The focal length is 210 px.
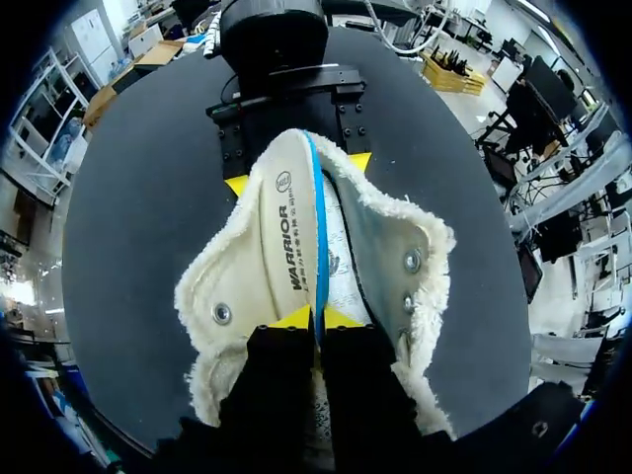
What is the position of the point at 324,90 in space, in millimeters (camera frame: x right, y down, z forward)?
(5, -113, 139)

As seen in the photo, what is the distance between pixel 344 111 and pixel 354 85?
0.95 inches

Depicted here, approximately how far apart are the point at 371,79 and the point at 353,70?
154 mm

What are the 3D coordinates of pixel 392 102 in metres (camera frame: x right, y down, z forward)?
(0.098, -0.171, 0.225)

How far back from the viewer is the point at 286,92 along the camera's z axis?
0.134 metres

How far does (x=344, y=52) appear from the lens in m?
0.263

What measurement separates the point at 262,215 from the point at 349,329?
93 mm

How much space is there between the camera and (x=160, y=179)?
0.179 m

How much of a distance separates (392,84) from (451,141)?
4.83 inches

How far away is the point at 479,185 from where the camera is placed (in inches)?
7.82

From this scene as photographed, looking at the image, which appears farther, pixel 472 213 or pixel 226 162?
pixel 472 213

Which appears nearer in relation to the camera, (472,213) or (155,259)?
(155,259)

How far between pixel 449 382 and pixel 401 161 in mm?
236

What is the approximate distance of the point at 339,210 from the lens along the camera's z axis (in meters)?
0.156

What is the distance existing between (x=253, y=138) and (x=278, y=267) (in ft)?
0.466

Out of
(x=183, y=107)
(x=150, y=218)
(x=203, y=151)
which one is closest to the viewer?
(x=150, y=218)

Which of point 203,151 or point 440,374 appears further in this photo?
point 203,151

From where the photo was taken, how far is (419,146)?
0.671 ft

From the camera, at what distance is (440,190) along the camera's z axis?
19.1cm

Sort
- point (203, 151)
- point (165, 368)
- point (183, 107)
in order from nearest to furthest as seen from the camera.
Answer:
point (165, 368)
point (203, 151)
point (183, 107)

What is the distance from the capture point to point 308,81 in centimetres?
13.0

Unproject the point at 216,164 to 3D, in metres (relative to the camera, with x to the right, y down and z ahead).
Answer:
(-0.102, -0.068, 0.185)

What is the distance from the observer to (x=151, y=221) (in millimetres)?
166
